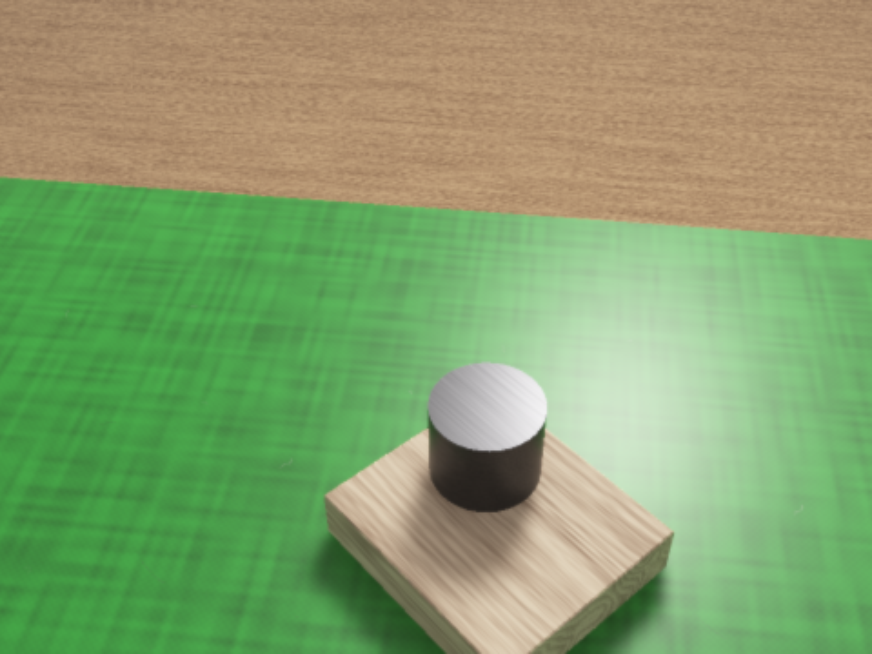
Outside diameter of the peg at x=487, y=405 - 0.036 meters
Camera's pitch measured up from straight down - 47 degrees
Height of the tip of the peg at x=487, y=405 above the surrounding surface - 0.029 meters
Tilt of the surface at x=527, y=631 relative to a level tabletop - 0 degrees
